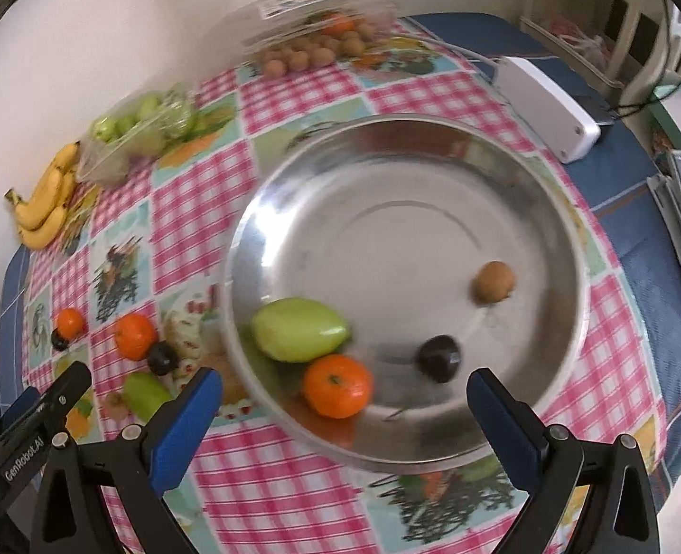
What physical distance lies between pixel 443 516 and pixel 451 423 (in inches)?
2.76

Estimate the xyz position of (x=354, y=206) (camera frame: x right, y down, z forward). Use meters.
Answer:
(0.010, -0.052, 0.211)

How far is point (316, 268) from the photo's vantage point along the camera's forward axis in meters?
0.202

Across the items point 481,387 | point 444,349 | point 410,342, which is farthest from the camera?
point 410,342

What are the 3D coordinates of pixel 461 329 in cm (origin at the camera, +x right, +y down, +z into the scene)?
(7.7, 3.3, 17.2)

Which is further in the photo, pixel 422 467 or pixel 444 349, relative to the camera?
pixel 444 349

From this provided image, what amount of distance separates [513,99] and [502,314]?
216 mm

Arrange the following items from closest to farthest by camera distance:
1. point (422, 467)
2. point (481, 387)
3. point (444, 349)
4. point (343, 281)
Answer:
point (481, 387) → point (422, 467) → point (444, 349) → point (343, 281)

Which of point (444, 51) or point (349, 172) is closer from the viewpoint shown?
point (349, 172)

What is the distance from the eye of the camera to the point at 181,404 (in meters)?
0.076

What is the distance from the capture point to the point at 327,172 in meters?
0.212

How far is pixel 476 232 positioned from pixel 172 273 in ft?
0.817

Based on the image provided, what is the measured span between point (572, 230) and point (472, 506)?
190mm

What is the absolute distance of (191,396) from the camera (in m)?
0.081

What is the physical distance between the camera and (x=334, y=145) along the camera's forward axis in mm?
202

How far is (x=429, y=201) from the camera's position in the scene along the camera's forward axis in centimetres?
20.2

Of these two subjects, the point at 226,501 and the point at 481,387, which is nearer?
the point at 481,387

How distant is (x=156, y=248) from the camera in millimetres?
240

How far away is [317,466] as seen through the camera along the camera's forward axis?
15.9cm

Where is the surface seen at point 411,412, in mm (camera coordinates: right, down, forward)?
(43, 82, 159)

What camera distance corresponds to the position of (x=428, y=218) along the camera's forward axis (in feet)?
0.654

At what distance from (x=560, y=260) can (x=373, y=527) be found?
21.4cm

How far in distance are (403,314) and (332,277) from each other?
54 mm
